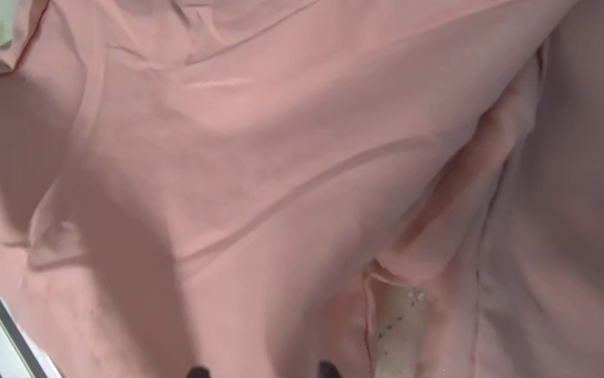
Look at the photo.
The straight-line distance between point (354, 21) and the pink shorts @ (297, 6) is 1in.
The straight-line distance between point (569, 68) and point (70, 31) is 11in.
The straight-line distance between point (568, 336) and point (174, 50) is 9in.
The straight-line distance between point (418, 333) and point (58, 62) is 10in.
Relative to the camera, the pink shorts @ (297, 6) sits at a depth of 7in.
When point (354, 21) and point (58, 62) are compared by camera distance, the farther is point (58, 62).
